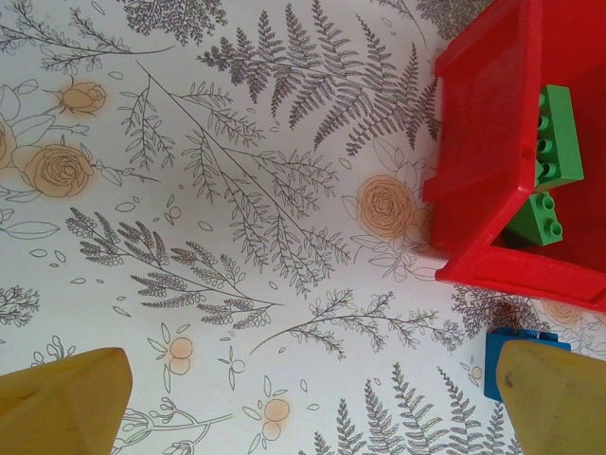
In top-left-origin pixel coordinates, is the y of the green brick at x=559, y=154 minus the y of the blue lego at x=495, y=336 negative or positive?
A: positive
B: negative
B
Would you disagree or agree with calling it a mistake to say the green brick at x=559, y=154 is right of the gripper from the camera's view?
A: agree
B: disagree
B
